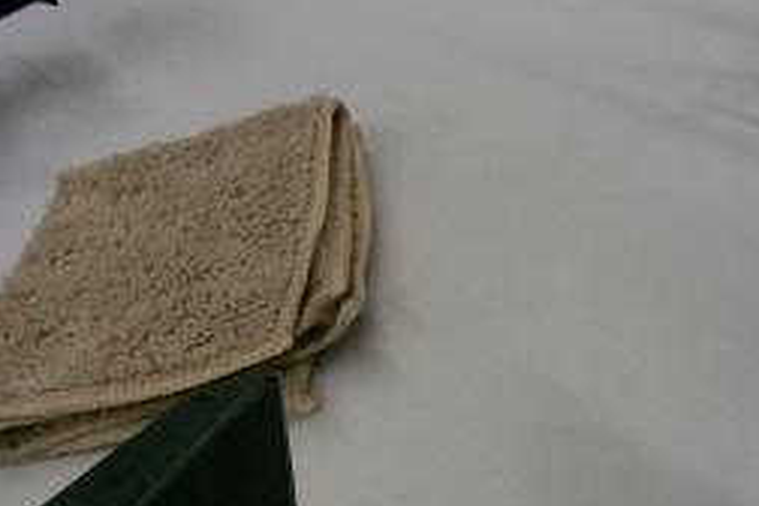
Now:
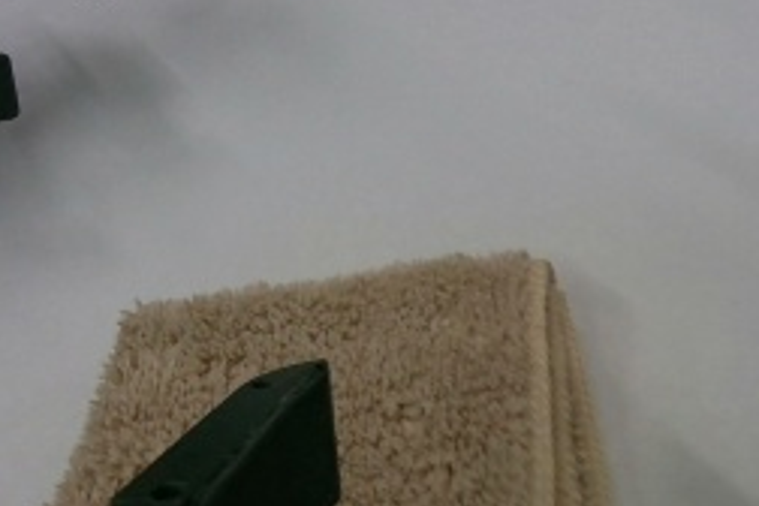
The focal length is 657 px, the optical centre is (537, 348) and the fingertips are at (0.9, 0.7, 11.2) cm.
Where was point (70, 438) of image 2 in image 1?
[12, 261]
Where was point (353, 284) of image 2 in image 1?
[215, 131]
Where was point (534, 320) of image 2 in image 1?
[324, 125]
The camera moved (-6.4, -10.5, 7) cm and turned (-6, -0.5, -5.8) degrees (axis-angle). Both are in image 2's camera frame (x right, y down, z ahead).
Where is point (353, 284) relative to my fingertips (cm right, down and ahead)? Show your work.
In image 1: (215, 131)
Lens distortion: small
Corrected for the turn = (215, 131) rotated by (6, 0.5, 5.8) degrees = (236, 20)
Disparity in y = 20 - 284 = -264 px
Pixels from centre = 20 - 348 = -328 px
Depth = (focal length * move down - pixels from centre * move ahead) / disparity = (657 * (-10.5) - (-328) * 7) / (-264) = (-6898.5 - (-2296)) / (-264) = -4602.5 / (-264) = 17.4 cm
Right of the camera = (x - centre x) * depth / focal length = (353 - 537) * 17.4 / 657 = -4.9 cm
Down from the camera = (y - centre y) * depth / focal length = (284 - 348) * 17.4 / 657 = -1.7 cm
Offset = (right, down, depth) - fingertips = (-4.9, -1.7, 17.4) - (0.9, 0.7, 11.2) = (-5.8, -2.4, 6.2) cm
Between the fingers? no
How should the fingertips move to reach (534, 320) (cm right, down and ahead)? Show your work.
In image 1: (324, 125)
Lens distortion: small
Corrected for the turn = (324, 125) rotated by (6, 0.5, 5.8) degrees = (349, 25)
Disparity in y = 25 - 320 = -295 px
Pixels from centre = 25 - 348 = -323 px
Depth = (focal length * move down - pixels from centre * move ahead) / disparity = (657 * (-10.5) - (-323) * 7) / (-295) = (-6898.5 - (-2261)) / (-295) = -4637.5 / (-295) = 15.7 cm
Right of the camera = (x - centre x) * depth / focal length = (534 - 537) * 15.7 / 657 = -0.1 cm
Down from the camera = (y - centre y) * depth / focal length = (320 - 348) * 15.7 / 657 = -0.7 cm
Offset = (right, down, depth) - fingertips = (-0.1, -0.7, 15.7) - (0.9, 0.7, 11.2) = (-1.0, -1.4, 4.5) cm
Between the fingers? no
